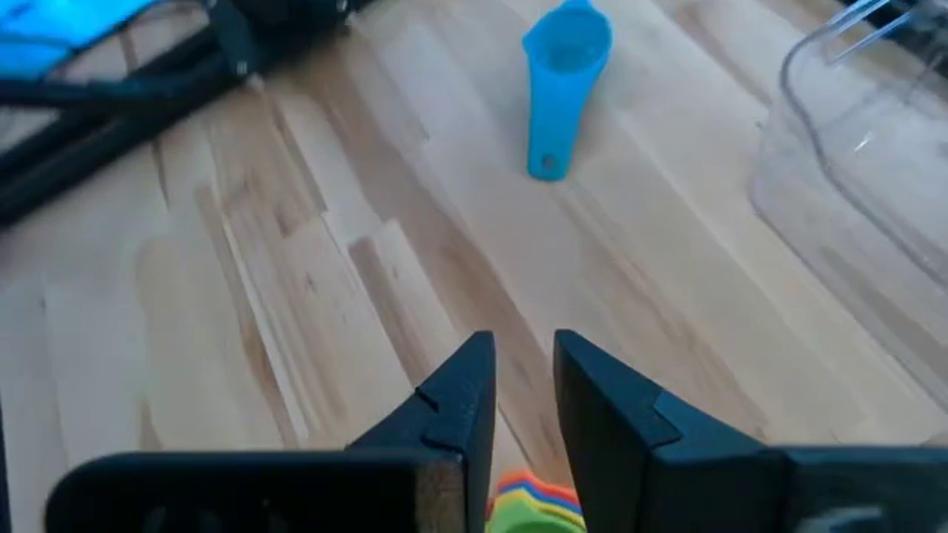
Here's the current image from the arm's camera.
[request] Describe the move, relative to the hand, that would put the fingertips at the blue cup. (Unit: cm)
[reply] 5.3 right / 8.8 up / 30.2 forward
